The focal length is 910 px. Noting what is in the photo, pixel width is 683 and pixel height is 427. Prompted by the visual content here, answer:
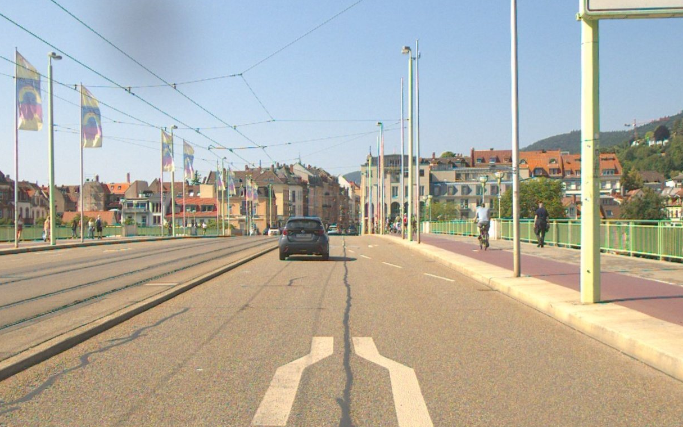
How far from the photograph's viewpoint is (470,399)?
777 centimetres

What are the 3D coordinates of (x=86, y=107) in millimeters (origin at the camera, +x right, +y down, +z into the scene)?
(-16677, -6640, 58886)

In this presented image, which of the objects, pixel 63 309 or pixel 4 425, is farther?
pixel 63 309

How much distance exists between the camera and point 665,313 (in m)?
12.6

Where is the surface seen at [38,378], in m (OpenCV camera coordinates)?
(-2.87, 1.49, 8.51)

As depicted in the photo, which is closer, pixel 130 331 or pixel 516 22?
pixel 130 331

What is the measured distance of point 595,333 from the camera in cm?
1197

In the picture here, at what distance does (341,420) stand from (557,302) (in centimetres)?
840

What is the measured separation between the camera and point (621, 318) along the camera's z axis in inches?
478

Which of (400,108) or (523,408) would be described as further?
(400,108)

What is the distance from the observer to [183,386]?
8207mm

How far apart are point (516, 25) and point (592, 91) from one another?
6.55m

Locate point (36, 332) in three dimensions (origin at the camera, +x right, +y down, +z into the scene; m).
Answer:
(-3.78, 1.41, 11.14)

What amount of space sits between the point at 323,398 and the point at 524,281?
11248mm

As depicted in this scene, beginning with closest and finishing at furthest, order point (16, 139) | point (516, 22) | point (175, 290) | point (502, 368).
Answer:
1. point (502, 368)
2. point (175, 290)
3. point (516, 22)
4. point (16, 139)

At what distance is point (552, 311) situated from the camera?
14427 mm

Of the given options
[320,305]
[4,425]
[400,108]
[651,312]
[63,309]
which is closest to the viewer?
[4,425]

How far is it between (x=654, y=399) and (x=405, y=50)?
45.9 meters

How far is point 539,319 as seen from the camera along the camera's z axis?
13767 millimetres

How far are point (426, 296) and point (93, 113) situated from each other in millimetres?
45659

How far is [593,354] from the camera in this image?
1042cm

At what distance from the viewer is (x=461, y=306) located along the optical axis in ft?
51.6

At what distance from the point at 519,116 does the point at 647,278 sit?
4.49 m
